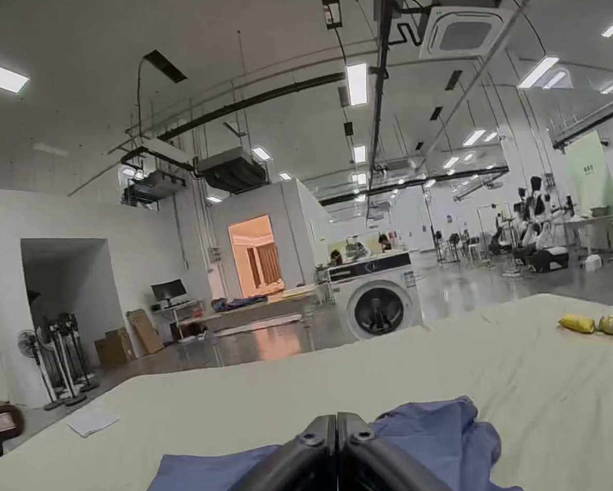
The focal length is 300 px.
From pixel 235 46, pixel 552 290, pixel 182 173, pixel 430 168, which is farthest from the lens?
pixel 430 168

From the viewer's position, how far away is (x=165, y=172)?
6007 mm

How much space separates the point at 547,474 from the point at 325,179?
9009mm

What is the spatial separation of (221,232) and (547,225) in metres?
6.96

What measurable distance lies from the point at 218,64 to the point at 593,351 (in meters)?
6.80

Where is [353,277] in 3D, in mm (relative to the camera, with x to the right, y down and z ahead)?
(325, 215, 2009)

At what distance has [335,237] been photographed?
817.3cm

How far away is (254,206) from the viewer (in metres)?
7.28

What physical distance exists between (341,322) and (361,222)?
6220 mm

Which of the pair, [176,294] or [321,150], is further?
[321,150]

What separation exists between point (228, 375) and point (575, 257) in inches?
235.72

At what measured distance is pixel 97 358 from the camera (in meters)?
4.81

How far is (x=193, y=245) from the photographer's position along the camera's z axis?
674.0 centimetres

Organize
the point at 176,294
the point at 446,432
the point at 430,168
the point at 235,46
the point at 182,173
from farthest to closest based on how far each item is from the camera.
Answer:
the point at 430,168
the point at 182,173
the point at 176,294
the point at 235,46
the point at 446,432

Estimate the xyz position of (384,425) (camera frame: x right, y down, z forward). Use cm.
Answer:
(12.9, 30.7, 43.2)

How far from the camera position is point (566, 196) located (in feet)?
16.68

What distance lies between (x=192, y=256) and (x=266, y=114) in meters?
4.21

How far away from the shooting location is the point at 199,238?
672.6cm

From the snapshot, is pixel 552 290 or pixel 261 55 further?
pixel 261 55

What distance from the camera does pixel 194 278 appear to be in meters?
6.66

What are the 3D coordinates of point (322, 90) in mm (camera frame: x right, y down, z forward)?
(311, -4058, 7169)

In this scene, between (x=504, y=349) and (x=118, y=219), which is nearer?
(x=504, y=349)

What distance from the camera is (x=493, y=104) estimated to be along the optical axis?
5.92m
